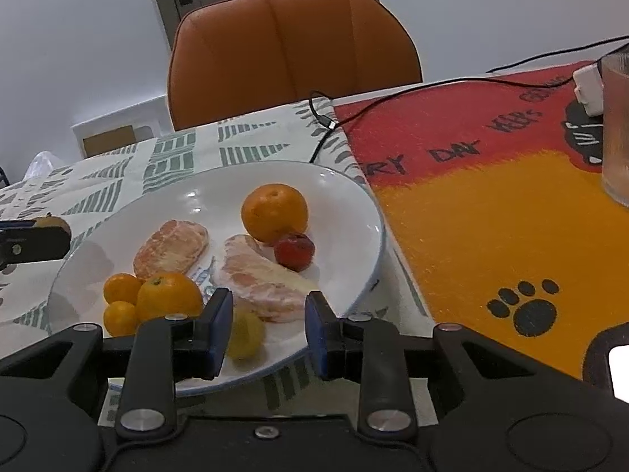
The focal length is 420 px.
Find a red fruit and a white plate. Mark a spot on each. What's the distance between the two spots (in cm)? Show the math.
Red fruit: at (293, 249), depth ≈ 24.5 cm
White plate: at (344, 216), depth ≈ 25.2 cm
Difference across the image ≈ 3.6 cm
Depth difference = 25.2 - 24.5 = 0.7 cm
Total distance = √(difference across the image² + depth difference²) = √(3.6² + 0.7²) = 3.7 cm
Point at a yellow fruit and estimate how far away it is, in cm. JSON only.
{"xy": [169, 293], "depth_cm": 21.6}
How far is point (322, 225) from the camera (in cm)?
26.5
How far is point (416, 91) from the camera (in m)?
0.512
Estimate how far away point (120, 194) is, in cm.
42.7
